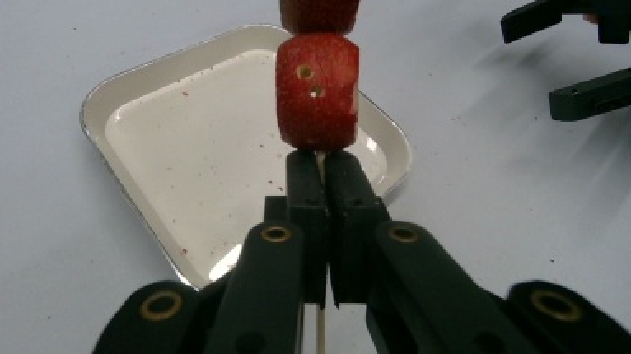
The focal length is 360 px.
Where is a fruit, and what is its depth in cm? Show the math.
Pixel: (317, 69)
Endpoints: (317, 33), (317, 150)
Size in pixels = 150 − 33 = 117 px
True size ≈ 2.9 cm
Distance from the camera = focal length × true size / size in pixels = 360 × 2.9 / 117 = 8.9 cm
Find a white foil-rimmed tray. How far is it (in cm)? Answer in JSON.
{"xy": [178, 117], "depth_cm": 21.9}
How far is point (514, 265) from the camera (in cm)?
20.0
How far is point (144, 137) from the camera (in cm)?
20.8
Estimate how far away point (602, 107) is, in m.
0.204
